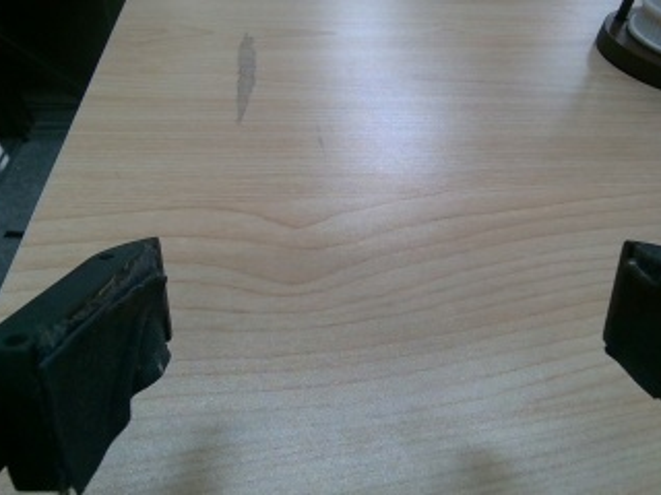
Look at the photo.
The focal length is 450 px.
range to the point at (x=474, y=450) (centimeters)	11.2
camera-nearest of the point at (x=471, y=135) and the point at (x=29, y=460)	point at (x=29, y=460)
farther from camera (the point at (x=129, y=209) vs the point at (x=401, y=335))	point at (x=129, y=209)
